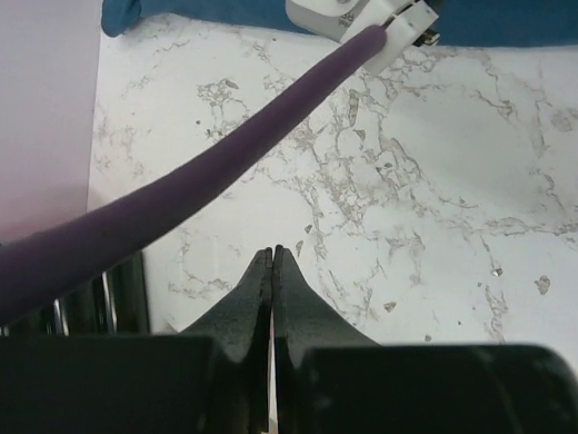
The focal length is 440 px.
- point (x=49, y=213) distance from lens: 62 centimeters
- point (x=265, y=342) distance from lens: 8 centimeters
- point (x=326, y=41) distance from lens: 32 centimeters
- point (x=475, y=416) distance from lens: 3 centimeters
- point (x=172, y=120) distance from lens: 47 centimeters
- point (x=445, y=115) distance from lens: 27 centimeters
